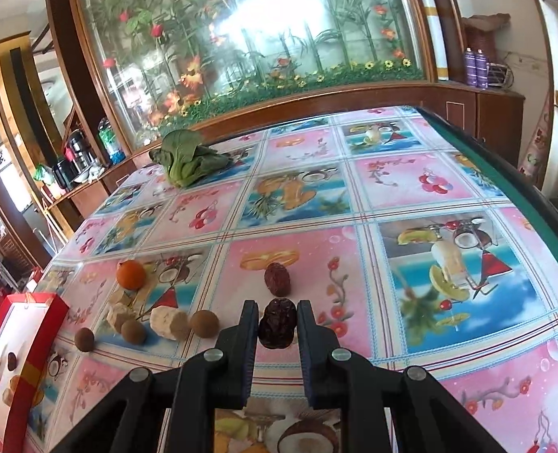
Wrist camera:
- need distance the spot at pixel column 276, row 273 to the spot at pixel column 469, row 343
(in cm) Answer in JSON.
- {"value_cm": 14.7}
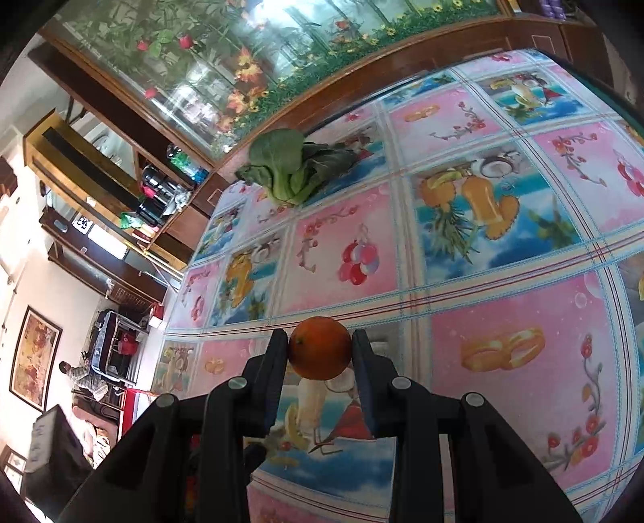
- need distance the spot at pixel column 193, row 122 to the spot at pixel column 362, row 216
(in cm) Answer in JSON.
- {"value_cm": 134.9}
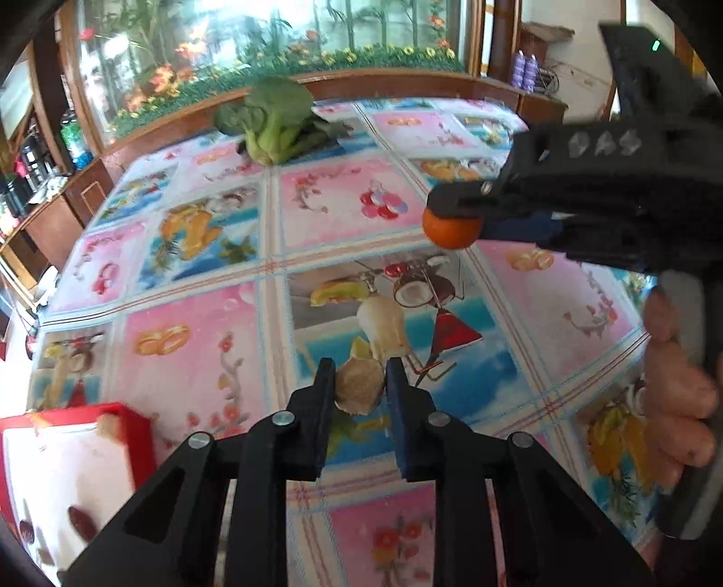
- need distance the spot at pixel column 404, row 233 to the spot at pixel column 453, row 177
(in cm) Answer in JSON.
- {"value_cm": 11.5}
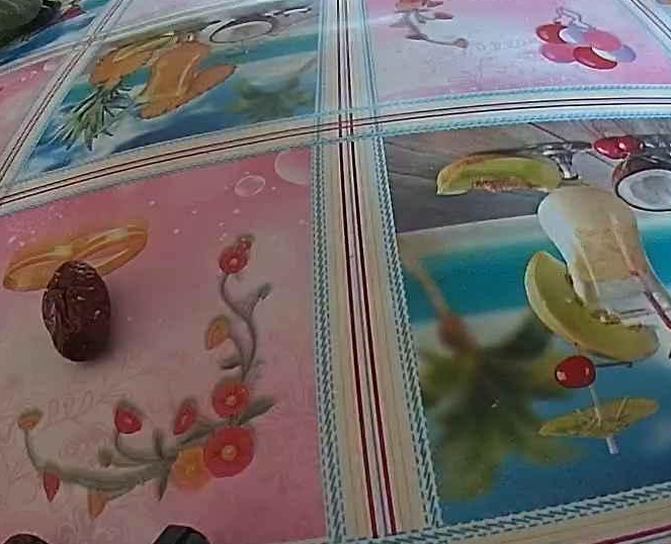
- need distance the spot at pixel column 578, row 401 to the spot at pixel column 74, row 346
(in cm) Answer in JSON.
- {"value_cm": 12.3}
